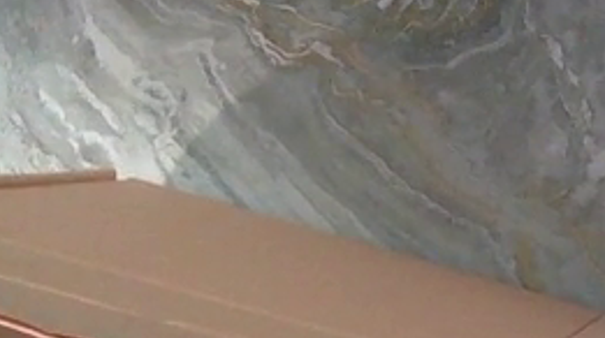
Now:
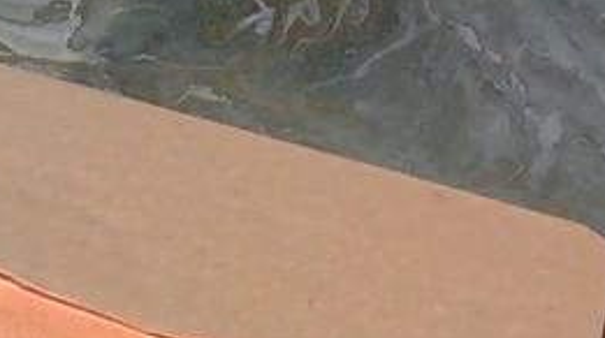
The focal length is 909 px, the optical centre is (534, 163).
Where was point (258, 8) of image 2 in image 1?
out of view
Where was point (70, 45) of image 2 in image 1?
out of view
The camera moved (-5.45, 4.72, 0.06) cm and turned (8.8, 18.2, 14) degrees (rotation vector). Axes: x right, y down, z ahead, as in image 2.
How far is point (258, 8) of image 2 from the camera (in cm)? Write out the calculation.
In image 1: out of view, so can't triangulate
Estimated depth: about 22.8 cm
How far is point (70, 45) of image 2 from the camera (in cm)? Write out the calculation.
In image 1: out of view, so can't triangulate
Estimated depth: about 22.5 cm
